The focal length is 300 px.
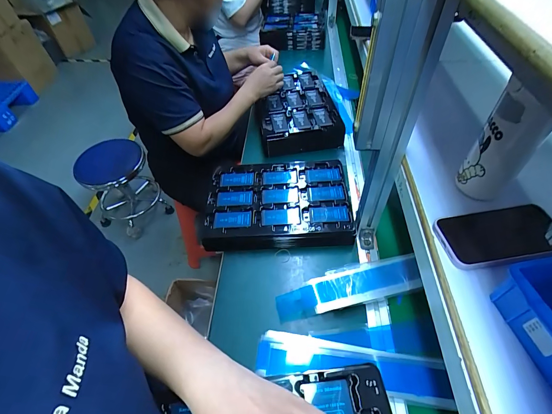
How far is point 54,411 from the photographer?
16.4cm

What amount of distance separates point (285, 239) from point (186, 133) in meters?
0.43

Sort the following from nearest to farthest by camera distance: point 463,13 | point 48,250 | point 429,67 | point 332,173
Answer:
1. point 48,250
2. point 463,13
3. point 429,67
4. point 332,173

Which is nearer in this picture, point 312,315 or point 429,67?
point 429,67

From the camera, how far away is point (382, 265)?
581 millimetres

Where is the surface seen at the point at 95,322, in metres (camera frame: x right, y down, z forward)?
(-0.138, 0.088, 0.227)

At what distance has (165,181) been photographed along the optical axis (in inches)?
39.92

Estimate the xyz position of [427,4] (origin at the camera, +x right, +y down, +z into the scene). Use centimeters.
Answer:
(16.4, -21.9, 32.0)

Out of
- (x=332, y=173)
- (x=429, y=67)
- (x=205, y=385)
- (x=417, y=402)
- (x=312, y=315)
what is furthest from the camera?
(x=332, y=173)

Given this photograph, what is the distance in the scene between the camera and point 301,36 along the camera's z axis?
121.2cm

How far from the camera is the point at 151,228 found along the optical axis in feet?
5.39

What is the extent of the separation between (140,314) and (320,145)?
64.9 cm

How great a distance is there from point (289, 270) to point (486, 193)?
371 mm

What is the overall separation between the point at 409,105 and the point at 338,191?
30.3 centimetres

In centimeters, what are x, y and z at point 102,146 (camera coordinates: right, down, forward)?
(-84.4, -29.6, 144.6)

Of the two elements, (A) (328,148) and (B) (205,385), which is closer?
(B) (205,385)

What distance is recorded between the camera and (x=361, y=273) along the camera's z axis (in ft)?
1.88

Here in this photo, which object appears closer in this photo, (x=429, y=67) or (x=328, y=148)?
(x=429, y=67)

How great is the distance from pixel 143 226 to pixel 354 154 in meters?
1.29

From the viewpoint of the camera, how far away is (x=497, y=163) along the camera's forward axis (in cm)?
37.9

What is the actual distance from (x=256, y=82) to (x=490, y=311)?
29.94 inches

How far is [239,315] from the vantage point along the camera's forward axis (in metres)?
0.59

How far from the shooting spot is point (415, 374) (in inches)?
19.07
